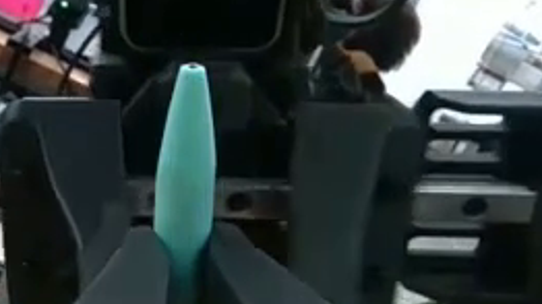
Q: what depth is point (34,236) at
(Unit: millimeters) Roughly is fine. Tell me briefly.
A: Close to 169mm.
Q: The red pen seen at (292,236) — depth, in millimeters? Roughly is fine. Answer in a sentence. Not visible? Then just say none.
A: none
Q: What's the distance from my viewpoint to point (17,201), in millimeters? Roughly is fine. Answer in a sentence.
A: It's 164mm away.
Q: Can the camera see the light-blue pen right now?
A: Yes.
